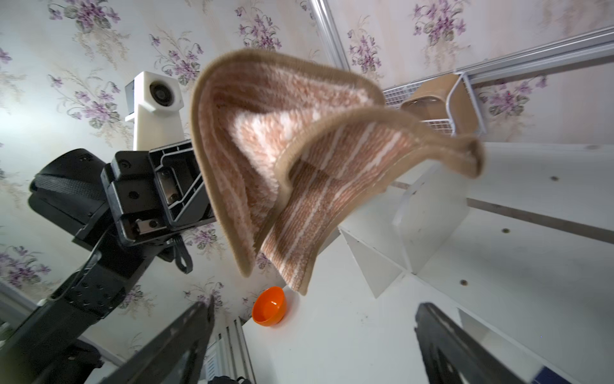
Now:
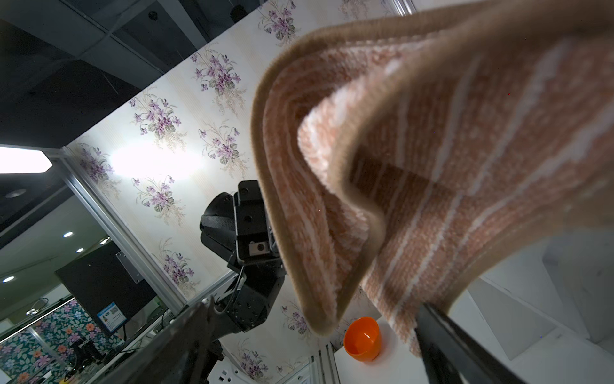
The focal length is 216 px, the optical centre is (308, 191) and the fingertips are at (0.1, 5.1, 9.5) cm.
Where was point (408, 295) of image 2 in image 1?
[295, 244]
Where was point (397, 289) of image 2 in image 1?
[288, 241]
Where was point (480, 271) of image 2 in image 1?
[336, 225]
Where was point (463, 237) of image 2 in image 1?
[329, 204]
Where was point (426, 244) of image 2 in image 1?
[310, 208]
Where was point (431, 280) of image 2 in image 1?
[310, 232]
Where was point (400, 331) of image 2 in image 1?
[287, 273]
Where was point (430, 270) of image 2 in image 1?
[310, 226]
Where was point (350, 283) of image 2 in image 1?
[258, 240]
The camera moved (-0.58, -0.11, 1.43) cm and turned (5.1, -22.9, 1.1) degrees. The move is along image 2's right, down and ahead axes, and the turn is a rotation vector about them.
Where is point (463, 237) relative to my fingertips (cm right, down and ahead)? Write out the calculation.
In image 1: (329, 204)
Lens distortion: small
Corrected for the turn = (329, 204) rotated by (-5.1, 22.9, -1.1) degrees = (426, 225)
Parallax in x = 426 - 463 = -37 px
Pixels from centre = 426 - 308 = 118 px
Depth = (focal length * move right - pixels from centre * move ahead) / parallax = (216 * (-0.58) - 118 * 1.43) / (-37) = (-125.28 - 168.74) / (-37) = -294.02 / (-37) = 7.9 cm
Right of the camera = (x - centre x) * depth / focal length = (463 - 308) * 7.9 / 216 = 5.7 cm
Down from the camera = (y - centre y) * depth / focal length = (237 - 191) * 7.9 / 216 = 1.7 cm
From the fingertips = (right, down, depth) - fingertips = (5.7, 1.7, 7.9) - (0.1, 5.1, 9.5) = (5.6, -3.4, -1.6) cm
Is that point where the fingertips would close? no
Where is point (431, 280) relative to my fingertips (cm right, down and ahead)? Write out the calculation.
In image 1: (310, 232)
Lens distortion: small
Corrected for the turn = (310, 232) rotated by (-5.1, 22.9, -1.1) degrees = (404, 256)
Parallax in x = 404 - 431 = -27 px
Pixels from centre = 404 - 308 = 96 px
Depth = (focal length * move right - pixels from centre * move ahead) / parallax = (216 * (-0.58) - 96 * 1.43) / (-27) = (-125.28 - 137.28) / (-27) = -262.56 / (-27) = 9.7 cm
Right of the camera ≈ 5.5 cm
Down from the camera ≈ 3.7 cm
From the fingertips = (right, down, depth) - fingertips = (5.5, 3.7, 9.7) - (0.1, 5.1, 9.5) = (5.4, -1.4, 0.2) cm
Is that point where the fingertips would close? no
